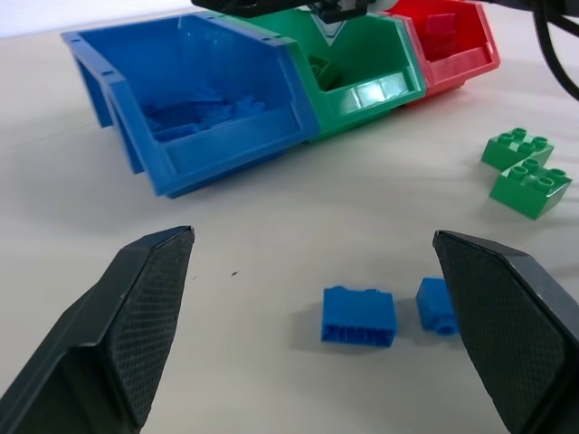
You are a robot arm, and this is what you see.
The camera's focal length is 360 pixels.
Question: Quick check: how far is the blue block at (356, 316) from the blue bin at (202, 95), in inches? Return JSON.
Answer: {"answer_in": 10}

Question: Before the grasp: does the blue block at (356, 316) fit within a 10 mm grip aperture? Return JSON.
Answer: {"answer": false}

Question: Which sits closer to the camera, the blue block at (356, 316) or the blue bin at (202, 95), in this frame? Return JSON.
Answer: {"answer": "blue block"}

